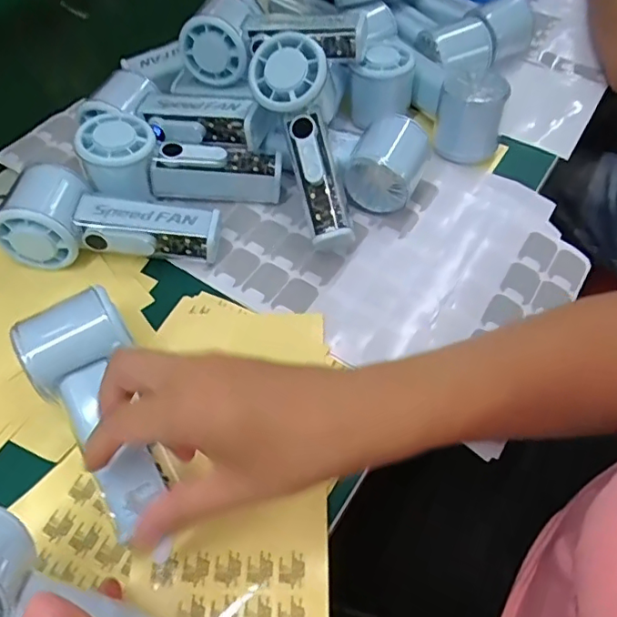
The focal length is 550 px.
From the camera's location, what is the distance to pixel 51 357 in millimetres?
310

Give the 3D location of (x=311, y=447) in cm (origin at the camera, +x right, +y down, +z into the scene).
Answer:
(0.1, 5.8, 23.0)

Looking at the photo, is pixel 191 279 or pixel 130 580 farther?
pixel 191 279

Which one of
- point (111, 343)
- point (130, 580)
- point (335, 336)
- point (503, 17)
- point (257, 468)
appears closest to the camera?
point (257, 468)

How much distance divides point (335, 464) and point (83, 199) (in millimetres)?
283

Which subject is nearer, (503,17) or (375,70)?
(375,70)

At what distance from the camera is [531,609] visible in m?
0.370

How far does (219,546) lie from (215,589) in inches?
0.82

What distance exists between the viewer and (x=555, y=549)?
1.237ft

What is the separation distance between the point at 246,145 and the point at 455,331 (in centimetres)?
21.8

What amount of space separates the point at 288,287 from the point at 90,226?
0.479ft

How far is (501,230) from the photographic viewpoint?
0.436 m

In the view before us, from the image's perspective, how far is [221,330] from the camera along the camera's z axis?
38.0 centimetres

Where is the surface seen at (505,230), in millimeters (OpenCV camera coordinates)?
(157, -62, 437)

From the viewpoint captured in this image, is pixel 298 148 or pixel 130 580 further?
pixel 298 148

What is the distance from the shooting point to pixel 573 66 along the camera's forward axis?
0.576m

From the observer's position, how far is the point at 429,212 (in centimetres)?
45.0

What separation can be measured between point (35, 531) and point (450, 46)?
50.0 centimetres

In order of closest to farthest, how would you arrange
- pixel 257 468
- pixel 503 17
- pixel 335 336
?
1. pixel 257 468
2. pixel 335 336
3. pixel 503 17

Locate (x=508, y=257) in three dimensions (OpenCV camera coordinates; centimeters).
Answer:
(15.4, -3.9, 42.2)

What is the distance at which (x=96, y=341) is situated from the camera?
12.54 inches

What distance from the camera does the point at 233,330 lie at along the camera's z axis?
1.253ft

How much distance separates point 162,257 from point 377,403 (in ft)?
0.751
